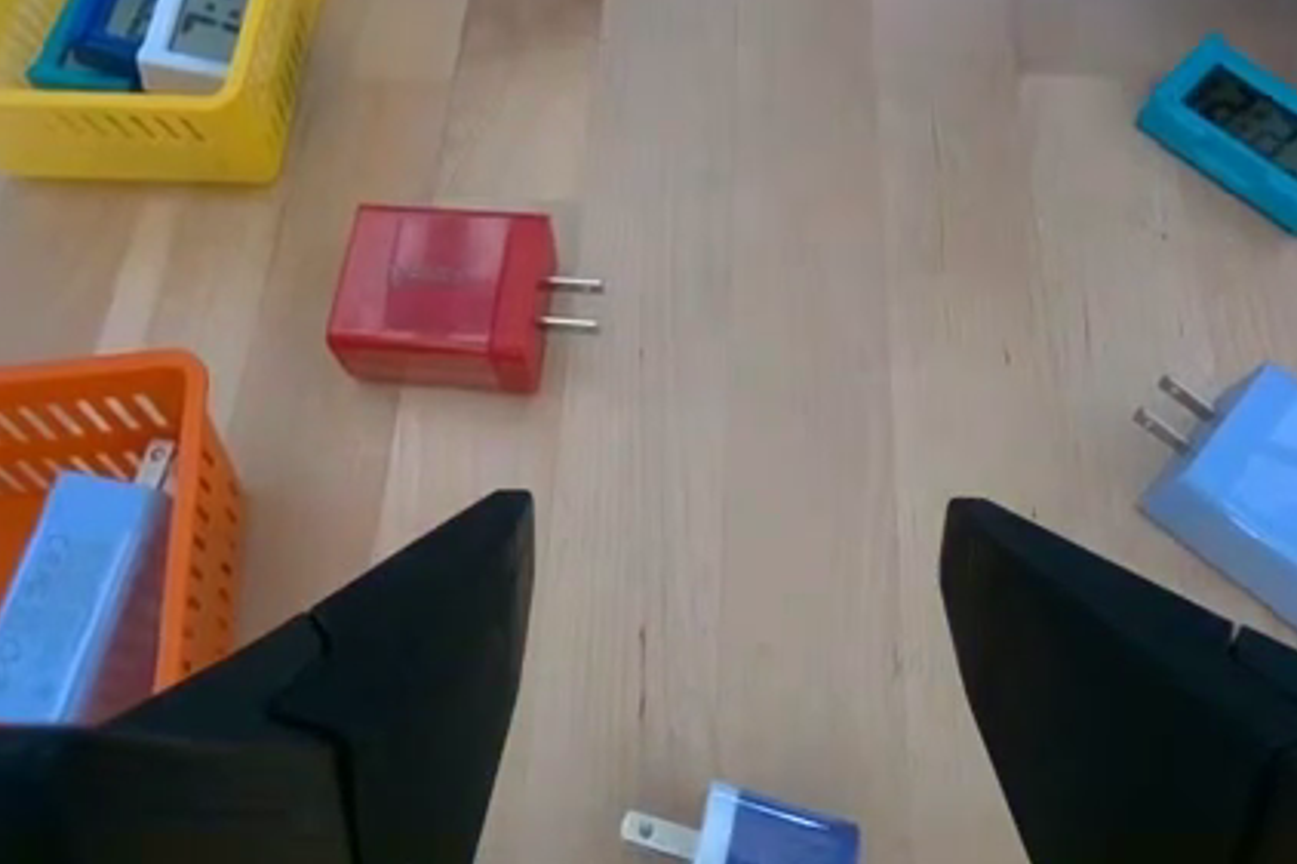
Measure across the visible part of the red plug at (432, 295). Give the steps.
Actual size ≈ 5.8 cm
Endpoints: (336, 288), (548, 304)
Size in the image = √((548 - 336)² + (304 - 288)²) = 213 px
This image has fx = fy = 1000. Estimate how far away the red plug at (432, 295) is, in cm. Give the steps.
Depth = focal length · actual size / size in the image = 1000 · 5.8 / 213 = 27.2 cm
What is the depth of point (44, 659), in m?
0.211
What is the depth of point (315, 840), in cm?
5.4
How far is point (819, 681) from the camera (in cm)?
25.2
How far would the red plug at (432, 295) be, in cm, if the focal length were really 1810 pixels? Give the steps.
Depth = focal length · actual size / size in the image = 1810 · 5.8 / 213 = 49.3 cm
